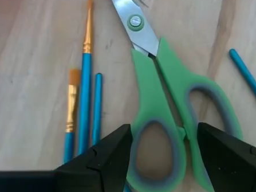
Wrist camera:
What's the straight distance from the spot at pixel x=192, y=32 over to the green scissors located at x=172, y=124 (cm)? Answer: About 5.9 cm
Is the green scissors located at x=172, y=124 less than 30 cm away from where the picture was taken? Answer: Yes
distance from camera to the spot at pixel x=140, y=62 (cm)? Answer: About 11.2 cm
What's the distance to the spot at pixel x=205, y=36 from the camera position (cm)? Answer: About 11.4 cm
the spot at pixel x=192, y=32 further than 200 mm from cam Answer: No
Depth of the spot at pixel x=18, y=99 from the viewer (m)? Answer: About 0.130 m
